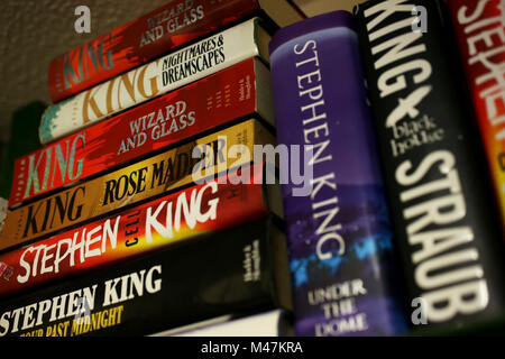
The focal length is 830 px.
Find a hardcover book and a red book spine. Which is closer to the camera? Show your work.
Hardcover book: at (339, 184), depth ≈ 57.8 cm
Red book spine: at (137, 132), depth ≈ 70.9 cm
Depths: 57.8 < 70.9
Closer to the camera: hardcover book
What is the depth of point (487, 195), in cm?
54.0
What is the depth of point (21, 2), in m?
0.87
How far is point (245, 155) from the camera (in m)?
0.63
